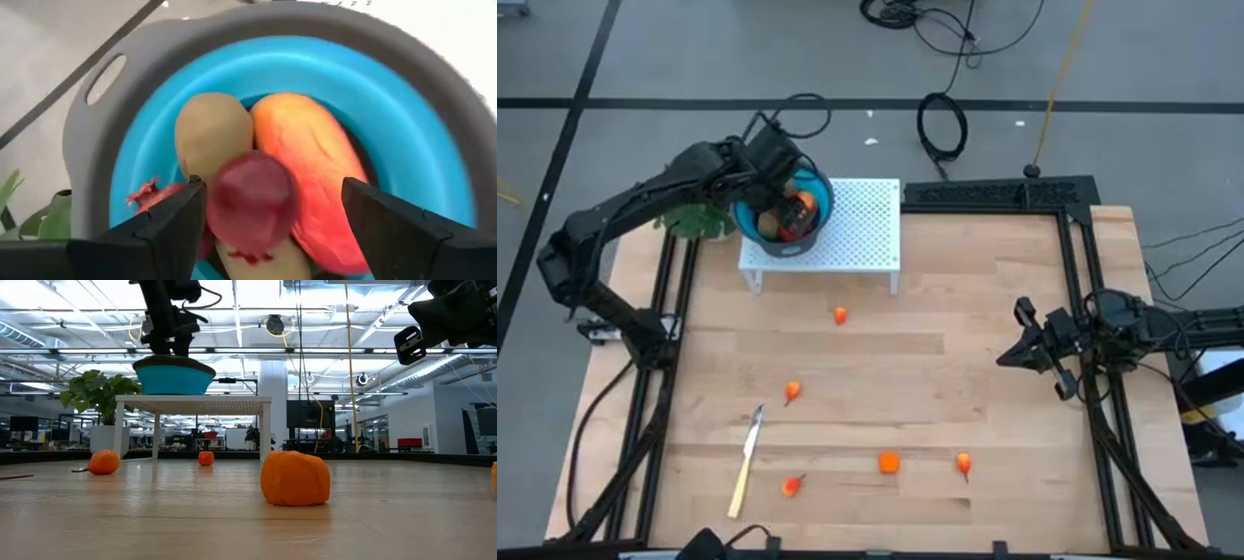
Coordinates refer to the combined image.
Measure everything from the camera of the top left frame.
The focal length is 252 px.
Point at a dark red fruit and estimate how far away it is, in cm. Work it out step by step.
Position in the image: (252, 197)
Opposite edges: (224, 242), (282, 164)
Size in pixels = √((282 - 224)² + (242 - 164)²) = 97 px
True size ≈ 4.5 cm
Distance from the camera = focal length · true size / size in pixels = 252 · 4.5 / 97 = 11.7 cm
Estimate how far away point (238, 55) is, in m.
0.15
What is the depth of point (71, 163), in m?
0.13
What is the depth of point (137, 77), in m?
0.14
